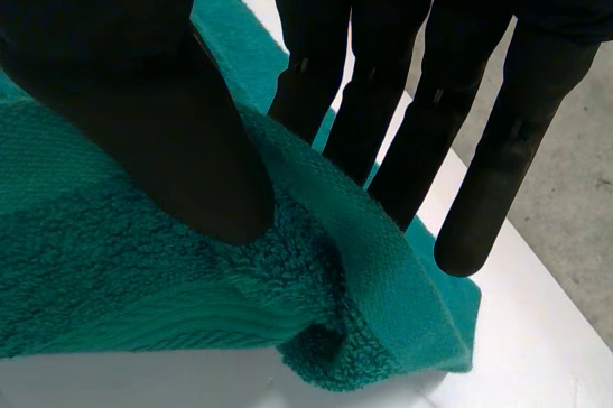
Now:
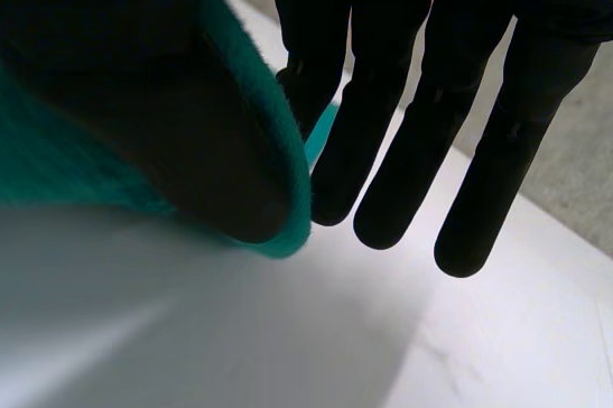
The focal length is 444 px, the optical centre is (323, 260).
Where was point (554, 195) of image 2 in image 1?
[568, 269]
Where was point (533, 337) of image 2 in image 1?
[514, 407]
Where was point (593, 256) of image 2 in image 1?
[587, 336]
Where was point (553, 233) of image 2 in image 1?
[557, 306]
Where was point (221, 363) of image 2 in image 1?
[264, 376]
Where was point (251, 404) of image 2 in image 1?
out of view
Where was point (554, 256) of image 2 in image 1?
[552, 330]
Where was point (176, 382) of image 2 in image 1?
[229, 385]
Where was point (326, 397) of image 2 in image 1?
out of view
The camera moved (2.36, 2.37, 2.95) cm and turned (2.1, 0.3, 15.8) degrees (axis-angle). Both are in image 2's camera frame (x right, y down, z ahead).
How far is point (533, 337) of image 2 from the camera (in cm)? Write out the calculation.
Same point in image 1: (514, 407)
Lens distortion: small
Corrected for the turn = (514, 407) rotated by (-2.1, -0.3, -15.8) degrees = (549, 367)
Shift in y = 367 - 337 = 30 px
Pixels from centre = 367 - 260 = 107 px
Depth = (focal length × move down - pixels from centre × move ahead) / shift = (444 × 2.37 - 107 × 2.95) / 30 = (1052.28 - 315.65) / 30 = 736.63 / 30 = 24.6 cm
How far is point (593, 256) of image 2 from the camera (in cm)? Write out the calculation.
Same point in image 1: (587, 336)
Lens distortion: small
Corrected for the turn = (587, 336) rotated by (-2.1, -0.3, -15.8) degrees = (598, 278)
Shift in y = 278 - 256 = 22 px
Pixels from centre = 278 - 260 = 18 px
Depth = (focal length × move down - pixels from centre × move ahead) / shift = (444 × 2.37 - 18 × 2.95) / 22 = (1052.28 - 53.1) / 22 = 999.18 / 22 = 45.4 cm
